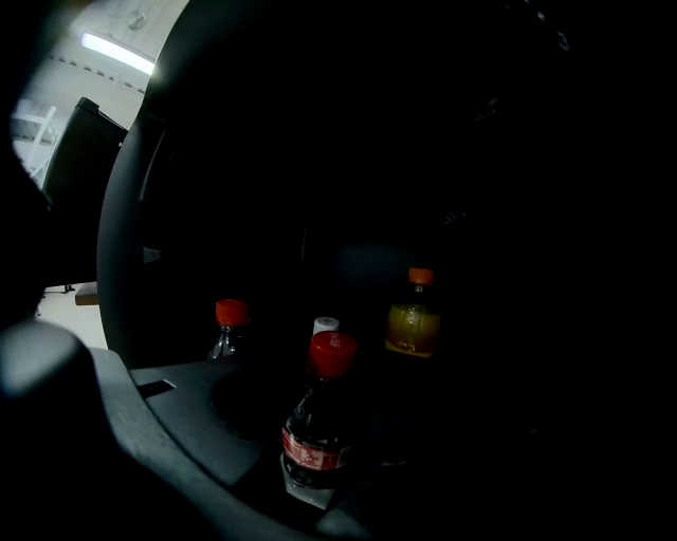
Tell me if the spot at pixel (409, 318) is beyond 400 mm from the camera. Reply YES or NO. NO
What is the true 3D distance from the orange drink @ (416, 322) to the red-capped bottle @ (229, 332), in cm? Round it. 18 cm
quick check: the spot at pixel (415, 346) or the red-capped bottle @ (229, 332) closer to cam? the red-capped bottle @ (229, 332)
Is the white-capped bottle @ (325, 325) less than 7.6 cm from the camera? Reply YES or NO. NO
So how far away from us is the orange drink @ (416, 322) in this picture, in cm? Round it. 15 cm
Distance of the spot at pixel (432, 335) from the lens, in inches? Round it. 6 in
